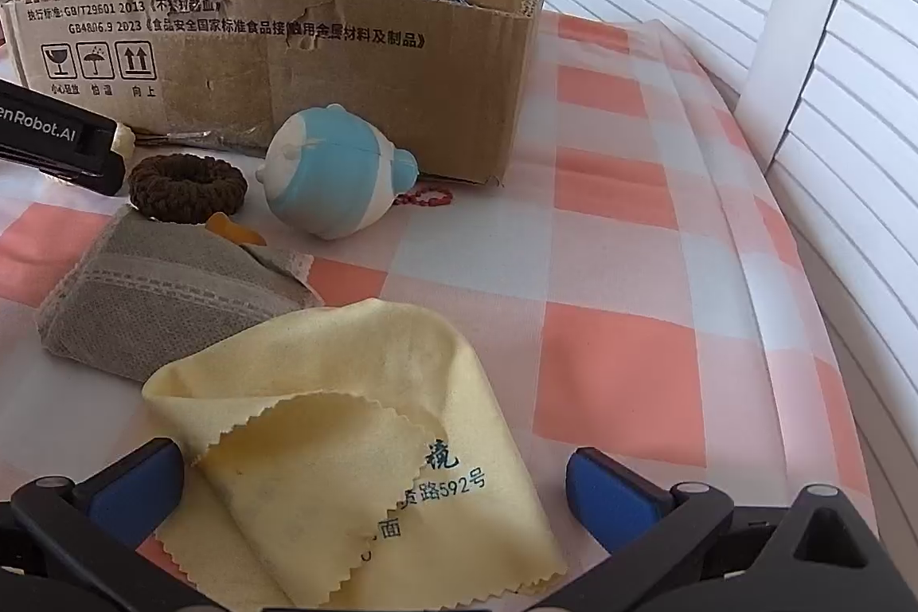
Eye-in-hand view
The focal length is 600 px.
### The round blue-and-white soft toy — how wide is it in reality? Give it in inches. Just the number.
2

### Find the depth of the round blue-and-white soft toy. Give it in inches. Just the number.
7

